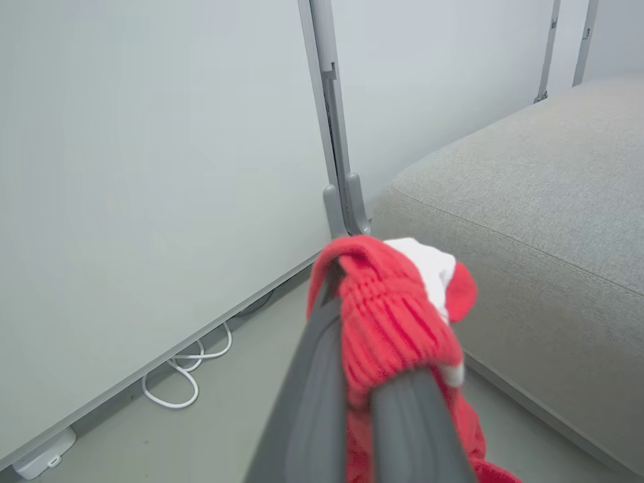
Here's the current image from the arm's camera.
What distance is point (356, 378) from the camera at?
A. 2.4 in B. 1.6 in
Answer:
A
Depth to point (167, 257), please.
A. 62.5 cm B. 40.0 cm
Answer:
A
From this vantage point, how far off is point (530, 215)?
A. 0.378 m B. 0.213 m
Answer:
A
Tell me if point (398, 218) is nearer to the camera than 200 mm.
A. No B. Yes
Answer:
A
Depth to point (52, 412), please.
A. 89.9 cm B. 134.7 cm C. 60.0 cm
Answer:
C
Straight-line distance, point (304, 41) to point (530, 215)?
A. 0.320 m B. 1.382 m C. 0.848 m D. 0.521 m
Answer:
D
